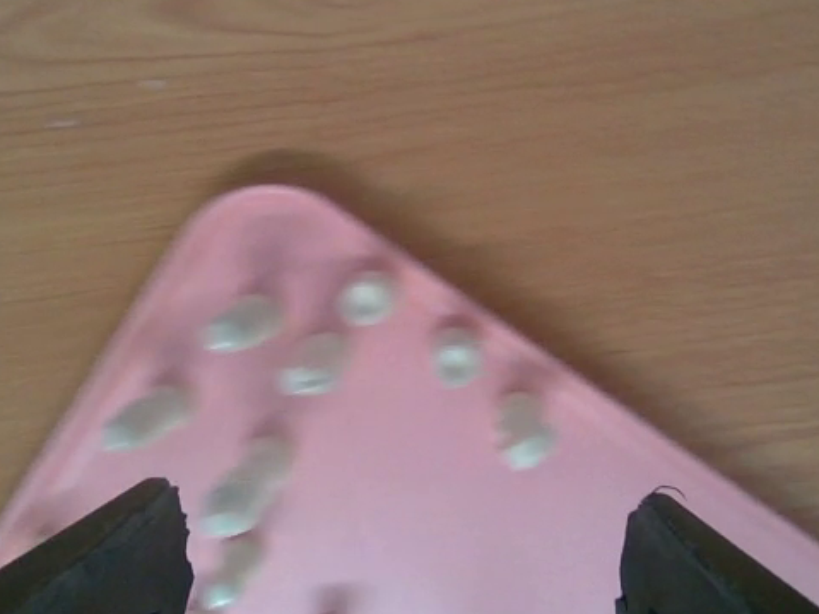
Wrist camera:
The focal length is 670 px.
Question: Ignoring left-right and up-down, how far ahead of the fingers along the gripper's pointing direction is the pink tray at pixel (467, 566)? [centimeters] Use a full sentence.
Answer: Along the tool axis, the pink tray at pixel (467, 566) sits beyond the tool tip by 10.2 centimeters.

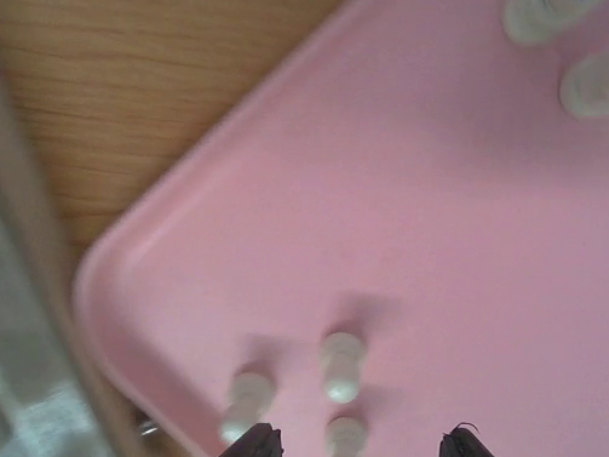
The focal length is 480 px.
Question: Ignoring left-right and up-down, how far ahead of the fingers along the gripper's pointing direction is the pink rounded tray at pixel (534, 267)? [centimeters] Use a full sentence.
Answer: Along the tool axis, the pink rounded tray at pixel (534, 267) sits beyond the tool tip by 7.7 centimeters.

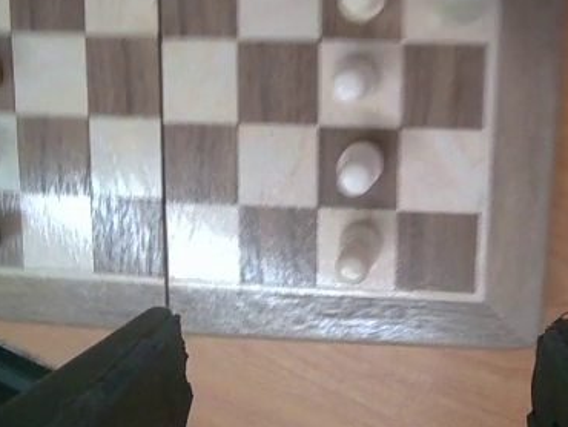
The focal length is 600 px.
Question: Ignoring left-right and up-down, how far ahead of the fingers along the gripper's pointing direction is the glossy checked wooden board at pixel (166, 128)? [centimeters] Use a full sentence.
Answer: Along the tool axis, the glossy checked wooden board at pixel (166, 128) sits beyond the tool tip by 13.0 centimeters.

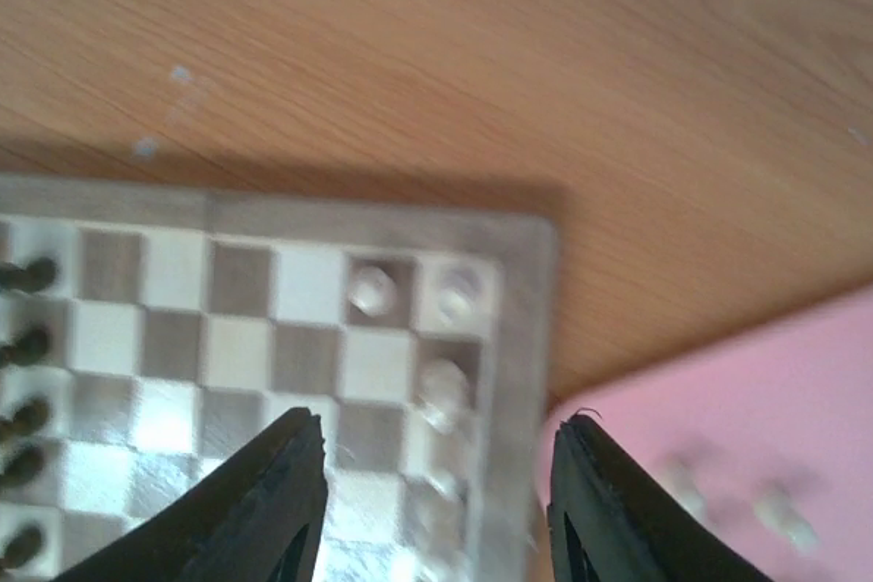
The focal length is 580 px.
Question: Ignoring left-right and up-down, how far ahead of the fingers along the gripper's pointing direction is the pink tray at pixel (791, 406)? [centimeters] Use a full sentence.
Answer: Along the tool axis, the pink tray at pixel (791, 406) sits beyond the tool tip by 12.8 centimeters.

